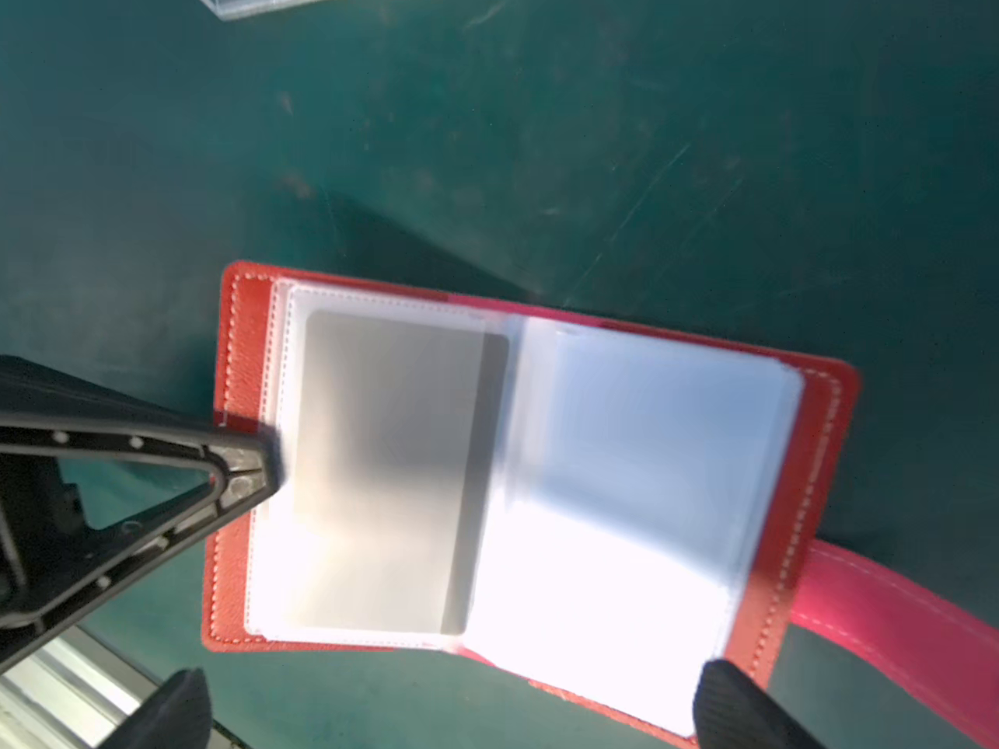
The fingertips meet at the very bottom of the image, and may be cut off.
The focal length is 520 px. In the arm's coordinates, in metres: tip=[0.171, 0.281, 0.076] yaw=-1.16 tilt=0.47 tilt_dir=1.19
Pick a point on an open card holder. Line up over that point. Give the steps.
Open card holder: at (819, 484)
Where the gripper would land: (502, 575)
Offset right in the image ~ 0.074 m
Offset up in the image ~ 0.032 m
Image right, in the arm's axes = (cos(yaw), sin(yaw)) = (cos(-1.16), sin(-1.16)) = (0.399, -0.917)
Image up, in the arm's axes = (-sin(yaw), cos(yaw)) = (0.917, 0.399)
Move = offset right * image right + offset up * image up = 0.074 * (0.399, -0.917) + 0.032 * (0.917, 0.399) = (0.059, -0.055) m
Target = tip + move = (0.171, 0.281) + (0.059, -0.055) = (0.230, 0.226) m
Distance to move = sqrt(0.059**2 + (-0.055)**2) = 0.081 m
Lined up before the move (within 0.02 m)? 0.081 >= 0.02, so no
